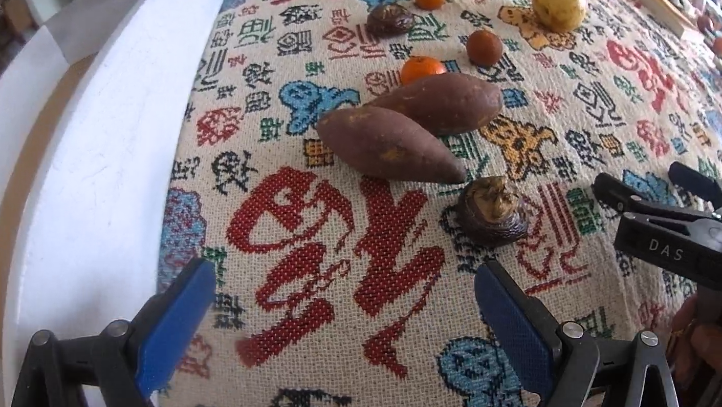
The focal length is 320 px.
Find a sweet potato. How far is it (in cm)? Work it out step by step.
Location: (379, 143)
Opposite edges: (318, 132), (453, 155)
Size in the image = √((453 - 318)² + (155 - 132)²) = 137 px
True size ≈ 7.6 cm
Distance = focal length · true size / size in the image = 320 · 7.6 / 137 = 17.8 cm
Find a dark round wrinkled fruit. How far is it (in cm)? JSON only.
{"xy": [388, 20], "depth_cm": 25.6}
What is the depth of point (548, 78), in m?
0.226
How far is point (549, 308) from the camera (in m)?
0.132
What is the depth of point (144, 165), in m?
0.174
